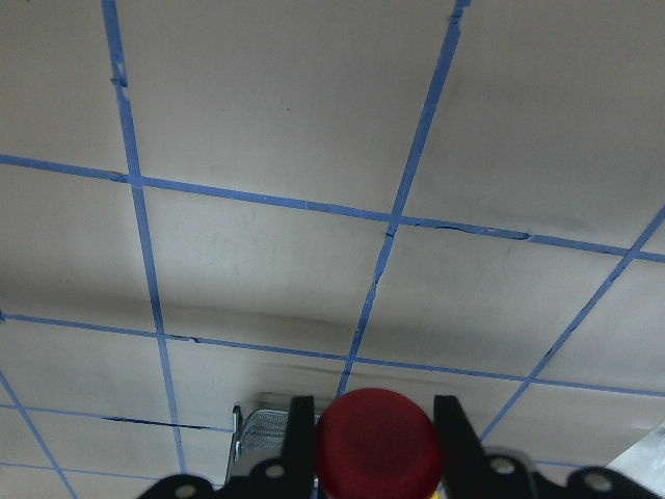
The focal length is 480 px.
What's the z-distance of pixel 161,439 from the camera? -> around 31 inches
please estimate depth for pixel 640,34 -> around 13 inches
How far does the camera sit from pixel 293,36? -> around 13 inches
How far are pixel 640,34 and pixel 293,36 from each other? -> around 9 inches
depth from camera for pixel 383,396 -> around 6 inches
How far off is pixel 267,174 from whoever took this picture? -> around 17 inches
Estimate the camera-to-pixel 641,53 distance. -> around 13 inches
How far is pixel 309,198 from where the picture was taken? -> around 17 inches
